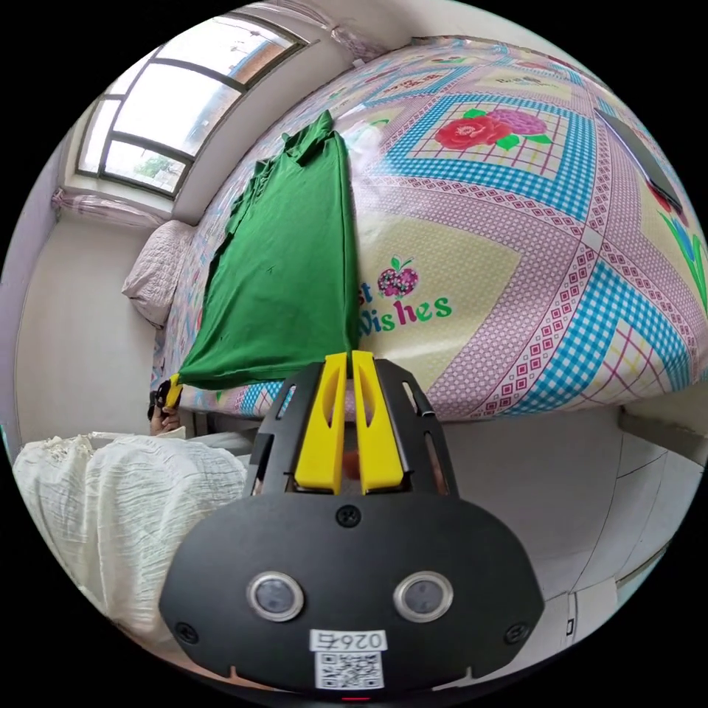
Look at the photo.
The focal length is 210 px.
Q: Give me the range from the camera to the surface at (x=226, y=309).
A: 456 millimeters
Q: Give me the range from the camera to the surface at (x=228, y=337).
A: 433 millimeters
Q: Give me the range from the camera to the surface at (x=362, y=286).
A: 232 millimeters
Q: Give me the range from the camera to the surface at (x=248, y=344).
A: 371 millimeters
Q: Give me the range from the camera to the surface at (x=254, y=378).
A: 358 millimeters
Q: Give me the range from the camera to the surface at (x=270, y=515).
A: 44 millimeters
